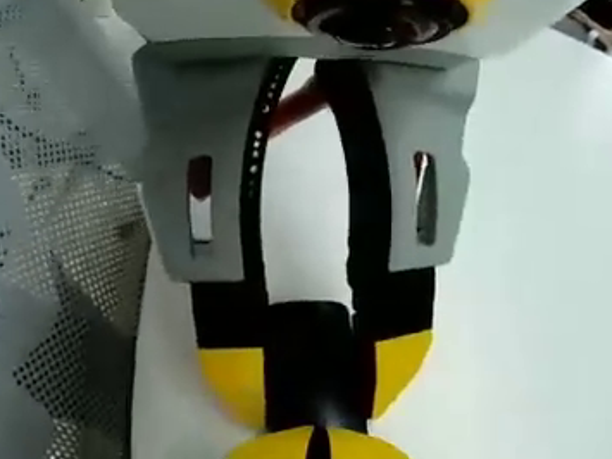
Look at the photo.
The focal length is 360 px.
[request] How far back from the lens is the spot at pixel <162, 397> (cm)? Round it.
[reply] 14
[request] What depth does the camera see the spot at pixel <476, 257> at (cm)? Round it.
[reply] 19
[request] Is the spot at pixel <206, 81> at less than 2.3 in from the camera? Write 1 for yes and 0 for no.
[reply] 0
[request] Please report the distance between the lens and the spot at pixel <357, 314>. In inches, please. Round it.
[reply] 5
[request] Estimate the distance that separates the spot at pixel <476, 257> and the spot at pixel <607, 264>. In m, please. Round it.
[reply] 0.12
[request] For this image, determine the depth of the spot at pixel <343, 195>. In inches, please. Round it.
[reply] 8
